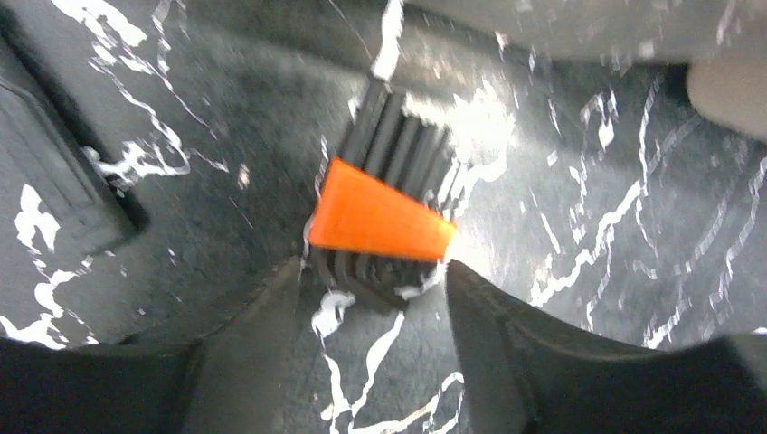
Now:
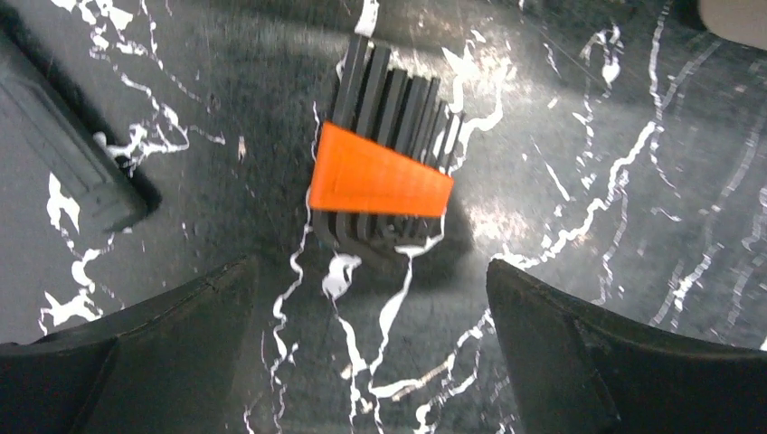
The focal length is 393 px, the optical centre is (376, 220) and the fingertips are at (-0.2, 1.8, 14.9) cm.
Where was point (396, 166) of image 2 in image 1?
[402, 210]
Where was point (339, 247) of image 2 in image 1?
[335, 284]
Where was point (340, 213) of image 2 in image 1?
[340, 251]
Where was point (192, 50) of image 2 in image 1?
[205, 74]
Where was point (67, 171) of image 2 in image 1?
[51, 187]
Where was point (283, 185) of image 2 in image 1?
[283, 218]
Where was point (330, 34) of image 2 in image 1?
[348, 74]
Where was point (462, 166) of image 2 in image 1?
[464, 214]
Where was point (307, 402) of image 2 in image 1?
out of view
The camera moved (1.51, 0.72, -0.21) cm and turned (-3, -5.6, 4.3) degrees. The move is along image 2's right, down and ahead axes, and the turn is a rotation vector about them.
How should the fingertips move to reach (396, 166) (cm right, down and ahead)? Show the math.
Same point in image 1: (402, 210)
Lens distortion: small
Without the rotation = (402, 210) rotated by (3, 5.6, -4.3) degrees = (439, 186)
Shift in x = 439 - 396 = 43 px
Pixels from centre = 439 - 376 = 63 px
Depth = (focal length * move right - pixels from centre * move ahead) / shift = (393 * 1.51 - 63 * (-0.21)) / 43 = (593.43 - (-13.23)) / 43 = 606.66 / 43 = 14.1 cm
Right of the camera = (x - centre x) * depth / focal length = (396 - 376) * 14.1 / 393 = 0.7 cm
Down from the camera = (y - centre y) * depth / focal length = (166 - 220) * 14.1 / 393 = -1.9 cm
From the fingertips = (right, down, depth) - fingertips = (0.7, -1.9, 14.1) - (-0.2, 1.8, 14.9) = (0.9, -3.7, -0.8) cm
Is that point where the fingertips would close? no
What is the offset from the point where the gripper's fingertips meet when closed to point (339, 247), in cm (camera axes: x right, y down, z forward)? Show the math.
Same point in image 1: (335, 284)
Lens distortion: small
Without the rotation = (335, 284) rotated by (3, 5.6, -4.3) degrees = (378, 264)
Shift in x = 378 - 339 = 39 px
Pixels from centre = 378 - 376 = 2 px
Depth = (focal length * move right - pixels from centre * move ahead) / shift = (393 * 1.51 - 2 * (-0.21)) / 39 = (593.43 - (-0.42)) / 39 = 593.85 / 39 = 15.2 cm
Right of the camera = (x - centre x) * depth / focal length = (339 - 376) * 15.2 / 393 = -1.4 cm
Down from the camera = (y - centre y) * depth / focal length = (247 - 220) * 15.2 / 393 = 1.0 cm
From the fingertips = (right, down, depth) - fingertips = (-1.4, 1.0, 15.2) - (-0.2, 1.8, 14.9) = (-1.2, -0.8, 0.3) cm
Is that point where the fingertips would close? maybe
